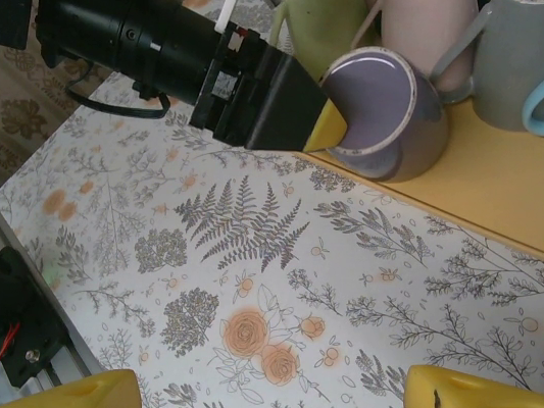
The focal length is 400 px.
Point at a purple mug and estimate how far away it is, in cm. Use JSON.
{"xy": [390, 106], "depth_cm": 26.0}
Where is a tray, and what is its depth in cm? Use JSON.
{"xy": [516, 188], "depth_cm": 29.6}
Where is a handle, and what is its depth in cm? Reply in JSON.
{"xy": [377, 7], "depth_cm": 32.8}
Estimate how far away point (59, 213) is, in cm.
51.6
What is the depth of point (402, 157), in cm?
28.4
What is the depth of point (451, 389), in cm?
7.6
